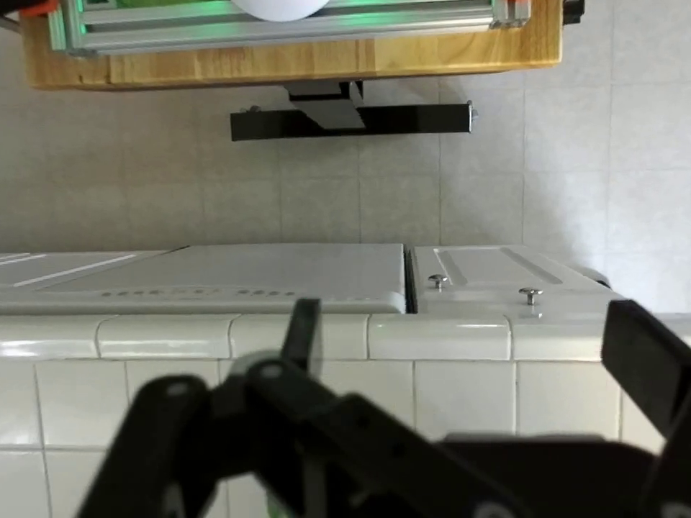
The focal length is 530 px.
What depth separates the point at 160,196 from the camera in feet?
5.252

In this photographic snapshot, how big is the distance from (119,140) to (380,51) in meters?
1.243

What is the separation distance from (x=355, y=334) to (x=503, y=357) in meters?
0.165

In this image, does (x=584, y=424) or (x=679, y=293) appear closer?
(x=584, y=424)

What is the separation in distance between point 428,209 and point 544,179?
33.3cm

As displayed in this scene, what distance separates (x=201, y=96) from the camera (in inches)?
60.49

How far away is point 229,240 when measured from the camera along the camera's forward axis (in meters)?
1.596

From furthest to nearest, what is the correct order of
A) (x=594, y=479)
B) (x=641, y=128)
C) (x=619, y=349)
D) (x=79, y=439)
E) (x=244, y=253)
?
(x=641, y=128), (x=244, y=253), (x=79, y=439), (x=619, y=349), (x=594, y=479)

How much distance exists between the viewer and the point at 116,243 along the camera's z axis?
5.387ft

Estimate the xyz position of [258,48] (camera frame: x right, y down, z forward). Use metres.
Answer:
(-0.095, -0.231, 0.583)

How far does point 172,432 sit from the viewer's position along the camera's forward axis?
0.096 meters

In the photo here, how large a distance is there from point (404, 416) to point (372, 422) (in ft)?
1.742

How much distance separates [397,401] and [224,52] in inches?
17.09

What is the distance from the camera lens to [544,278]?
2.829 feet

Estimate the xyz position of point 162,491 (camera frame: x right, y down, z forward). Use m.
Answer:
(-0.028, 0.036, 0.083)

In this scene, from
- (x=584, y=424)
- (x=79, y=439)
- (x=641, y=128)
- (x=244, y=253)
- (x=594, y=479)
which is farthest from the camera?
(x=641, y=128)

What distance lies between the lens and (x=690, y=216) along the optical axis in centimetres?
143.2

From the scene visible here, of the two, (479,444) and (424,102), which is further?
(424,102)

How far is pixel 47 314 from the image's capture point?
0.682 m

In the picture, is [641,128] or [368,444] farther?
[641,128]

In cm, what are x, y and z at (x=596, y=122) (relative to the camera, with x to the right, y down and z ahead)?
(68.7, -37.4, 142.0)

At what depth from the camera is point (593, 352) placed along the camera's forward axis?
56.2cm

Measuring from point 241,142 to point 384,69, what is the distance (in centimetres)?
103.5
